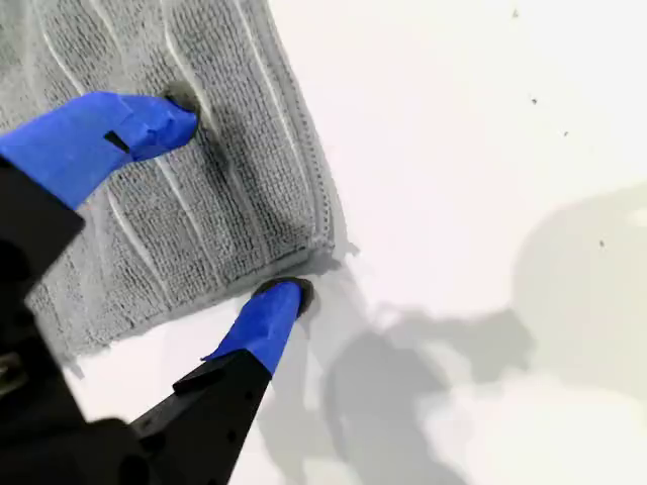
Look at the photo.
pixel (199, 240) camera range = 0.166 meters
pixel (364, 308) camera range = 0.148 meters
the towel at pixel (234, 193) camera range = 0.157 meters
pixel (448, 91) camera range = 0.124 meters
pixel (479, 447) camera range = 0.140 meters
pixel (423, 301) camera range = 0.139 meters
